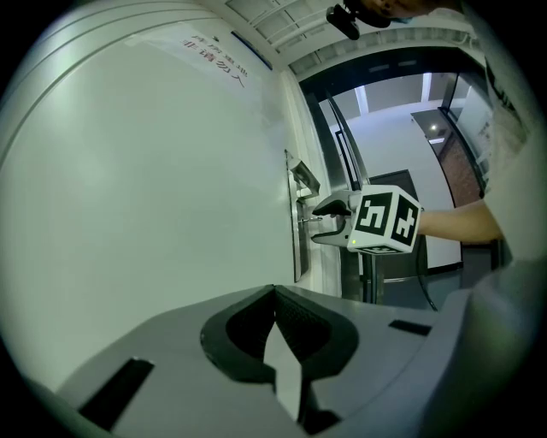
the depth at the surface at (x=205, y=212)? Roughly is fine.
I'd say 14cm.
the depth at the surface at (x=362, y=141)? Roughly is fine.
I'd say 331cm.
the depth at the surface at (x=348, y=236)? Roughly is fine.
I'd say 21cm.
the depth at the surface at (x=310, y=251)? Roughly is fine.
I'd say 33cm.
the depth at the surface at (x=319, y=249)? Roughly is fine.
I'd say 33cm.
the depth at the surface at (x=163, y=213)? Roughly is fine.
I'd say 10cm.
